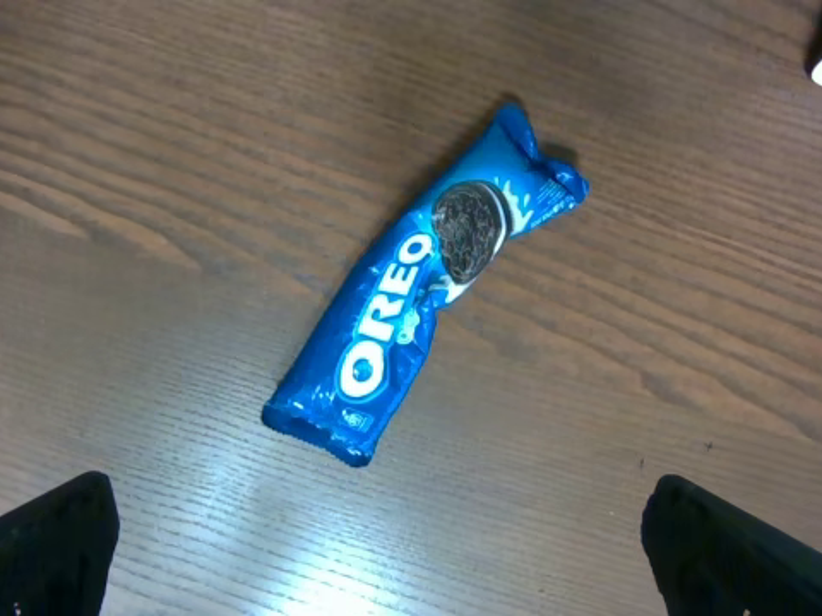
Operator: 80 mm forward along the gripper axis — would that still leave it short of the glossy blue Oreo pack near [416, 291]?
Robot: Yes.
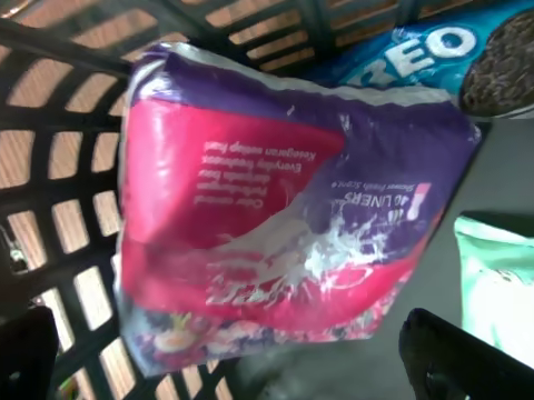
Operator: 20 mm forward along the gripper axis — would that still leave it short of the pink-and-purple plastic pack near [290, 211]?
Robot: Yes.
